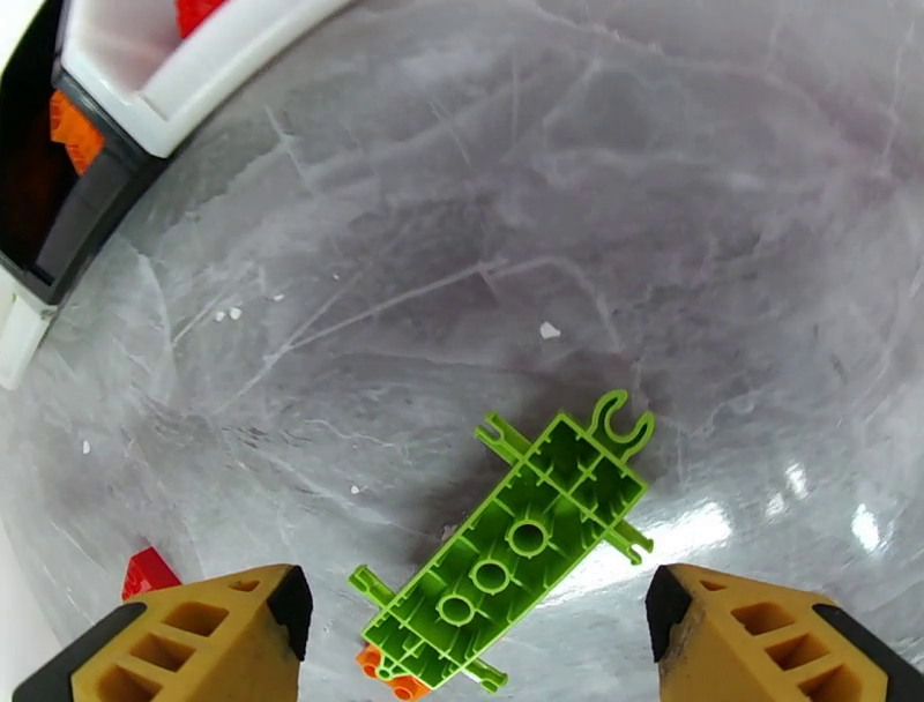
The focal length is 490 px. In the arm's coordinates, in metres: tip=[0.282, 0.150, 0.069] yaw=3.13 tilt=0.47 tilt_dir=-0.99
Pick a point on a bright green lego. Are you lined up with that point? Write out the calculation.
Bright green lego: at (563, 500)
Spot straight below the gripper: (519, 522)
Error right in the image ≈ 0.012 m
Error up in the image ≈ 0.005 m
Image right, in the arm's axes = (cos(yaw), sin(yaw)) = (cos(3.13), sin(3.13)) = (-1.000, 0.012)
Image up, in the arm's axes = (-sin(yaw), cos(yaw)) = (-0.012, -1.000)
Move = error right × image right + error up × image up = 0.012 × (-1.000, 0.012) + 0.005 × (-0.012, -1.000) = (-0.012, -0.005) m
Goal = tip + move = (0.282, 0.150) + (-0.012, -0.005) = (0.270, 0.145) m
Length of the move = √((-0.012)² + (-0.005)²) = 0.013 m
Lined up (within 0.02 m)? 0.013 < 0.02, so yes
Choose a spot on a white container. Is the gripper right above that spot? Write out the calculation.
White container: at (158, 83)
Spot straight below the gripper: (519, 522)
Error right in the image ≈ -0.125 m
Error up in the image ≈ 0.146 m
Image right, in the arm's axes = (cos(yaw), sin(yaw)) = (cos(3.13), sin(3.13)) = (-1.000, 0.012)
Image up, in the arm's axes = (-sin(yaw), cos(yaw)) = (-0.012, -1.000)
Move = error right × image right + error up × image up = -0.125 × (-1.000, 0.012) + 0.146 × (-0.012, -1.000) = (0.123, -0.147) m
Goal = tip + move = (0.282, 0.150) + (0.123, -0.147) = (0.405, 0.003) m
Length of the move = √(0.123² + (-0.147)²) = 0.192 m
Lined up (within 0.02 m)? 0.192 ≥ 0.02, so no
